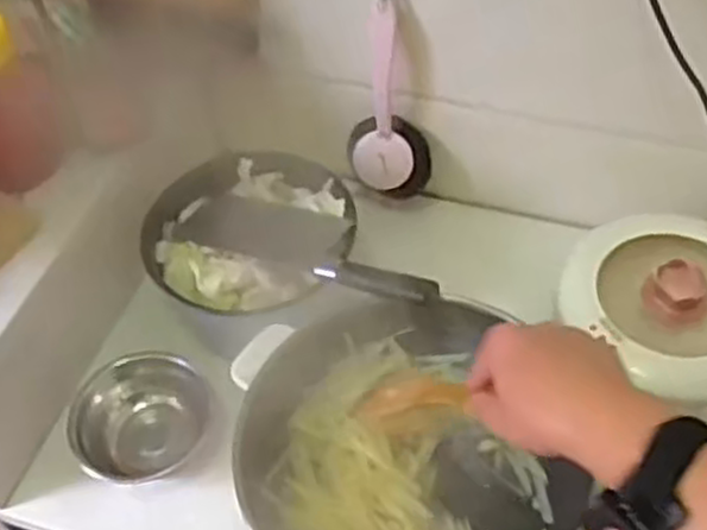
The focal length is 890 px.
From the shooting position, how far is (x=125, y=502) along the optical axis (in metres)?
0.840

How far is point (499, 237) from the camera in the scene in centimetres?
108.4

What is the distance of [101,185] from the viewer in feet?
2.969

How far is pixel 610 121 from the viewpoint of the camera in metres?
0.847

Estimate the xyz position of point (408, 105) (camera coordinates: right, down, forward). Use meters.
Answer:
(0.059, -0.168, 0.939)

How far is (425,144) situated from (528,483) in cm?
38.3

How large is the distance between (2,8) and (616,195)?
620 millimetres

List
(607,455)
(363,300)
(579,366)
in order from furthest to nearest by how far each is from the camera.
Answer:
1. (363,300)
2. (579,366)
3. (607,455)

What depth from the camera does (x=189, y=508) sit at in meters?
0.838

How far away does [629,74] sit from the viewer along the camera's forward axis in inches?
31.02

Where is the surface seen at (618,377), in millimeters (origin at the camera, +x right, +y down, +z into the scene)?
(160, 68, 535)

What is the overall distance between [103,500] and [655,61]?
636 millimetres

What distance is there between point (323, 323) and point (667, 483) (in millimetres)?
396

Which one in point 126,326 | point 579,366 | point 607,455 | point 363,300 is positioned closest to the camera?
point 607,455

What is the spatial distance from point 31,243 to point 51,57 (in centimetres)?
17.5

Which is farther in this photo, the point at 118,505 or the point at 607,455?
the point at 118,505

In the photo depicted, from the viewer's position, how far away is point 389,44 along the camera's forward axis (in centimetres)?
86.5

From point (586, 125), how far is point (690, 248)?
155mm

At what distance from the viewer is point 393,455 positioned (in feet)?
2.522

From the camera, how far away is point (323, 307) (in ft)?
2.645

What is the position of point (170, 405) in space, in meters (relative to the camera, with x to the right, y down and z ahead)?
(-0.174, 0.135, 0.858)

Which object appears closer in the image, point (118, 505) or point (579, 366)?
point (579, 366)
